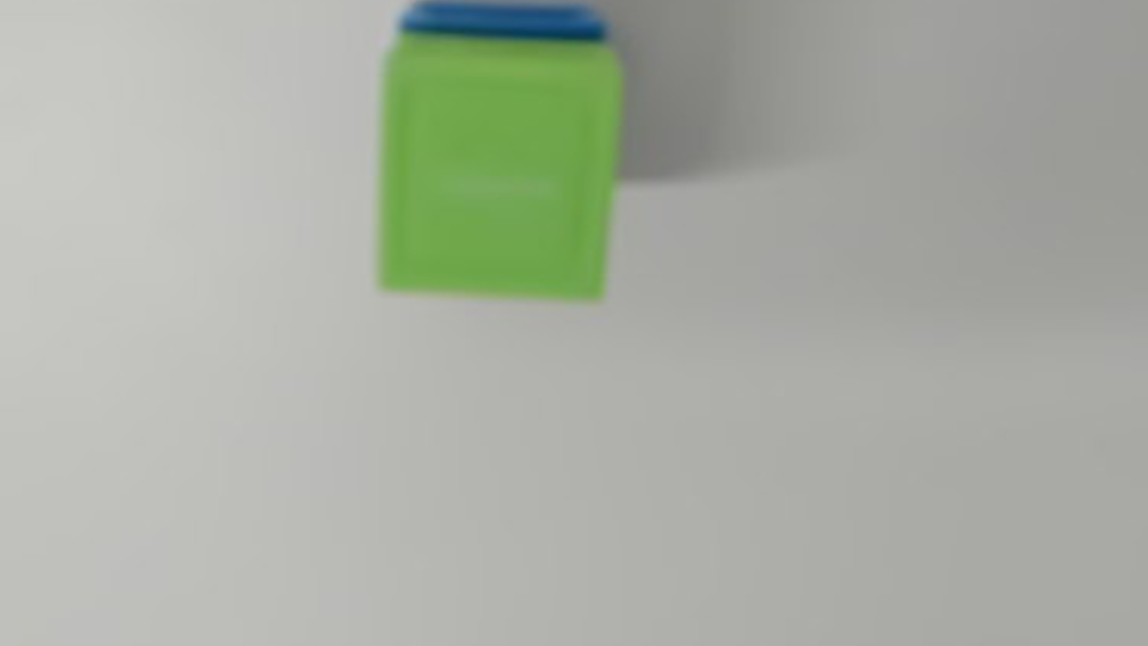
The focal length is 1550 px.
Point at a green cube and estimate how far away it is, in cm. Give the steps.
Position in the image: (503, 130)
Edge pixels: (494, 294), (506, 42)
Span in the image = √((506 - 494)² + (294 - 42)²) = 252 px
Actual span ≈ 5.8 cm
Distance = focal length × actual span / span in the image = 1550 × 5.8 / 252 = 35.7 cm
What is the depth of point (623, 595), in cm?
50.1
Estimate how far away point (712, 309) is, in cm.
47.3
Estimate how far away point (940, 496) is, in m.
0.489
